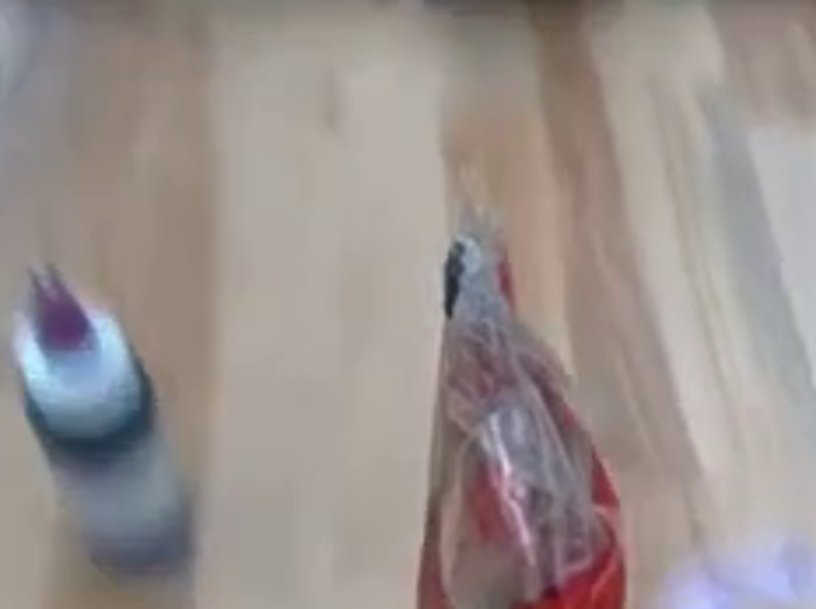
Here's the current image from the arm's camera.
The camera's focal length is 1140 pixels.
<question>Grasp planning: width of the small bottle located at (89, 397)? Tell me briefly.</question>
<answer>roughly 3.1 cm</answer>
<question>distance from camera to the red snack bag located at (527, 537)? Answer in a sentence.</question>
<answer>It's about 9.3 cm away.</answer>
<question>Let me know the depth of the small bottle located at (89, 397). Answer in a sentence.</question>
<answer>The small bottle located at (89, 397) sits about 29.5 cm away.</answer>
